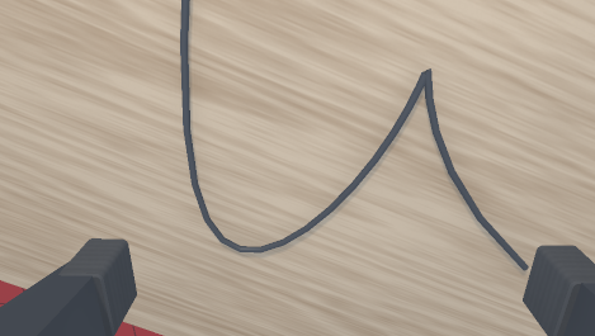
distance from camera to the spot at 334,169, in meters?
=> Roughly 0.198 m from the viewpoint.
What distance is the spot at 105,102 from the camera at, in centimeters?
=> It's 19.5 cm away.
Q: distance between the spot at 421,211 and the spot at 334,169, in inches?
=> Somewhere around 1.8 in.
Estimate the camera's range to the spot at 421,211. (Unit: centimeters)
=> The spot at 421,211 sits about 20.2 cm away.
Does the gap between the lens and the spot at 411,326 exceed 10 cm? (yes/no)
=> Yes
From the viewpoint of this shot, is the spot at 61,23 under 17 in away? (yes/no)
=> Yes
